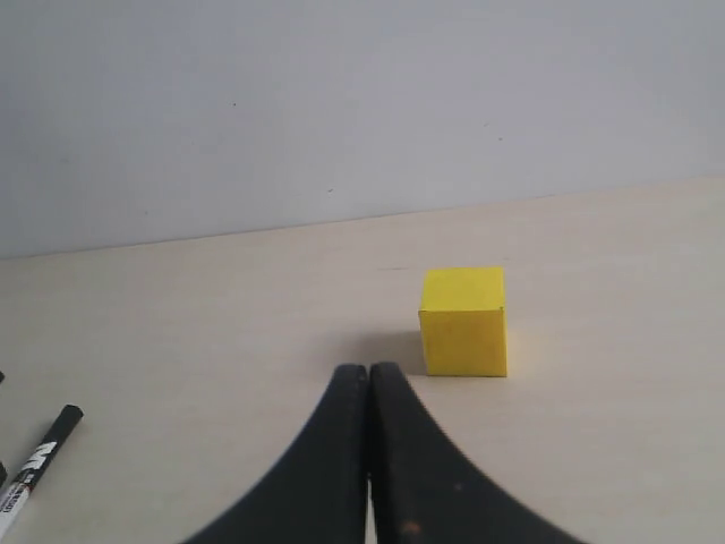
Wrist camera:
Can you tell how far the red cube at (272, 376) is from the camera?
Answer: I don't see a red cube.
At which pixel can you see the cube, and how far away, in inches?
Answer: (465, 322), 14.9 inches
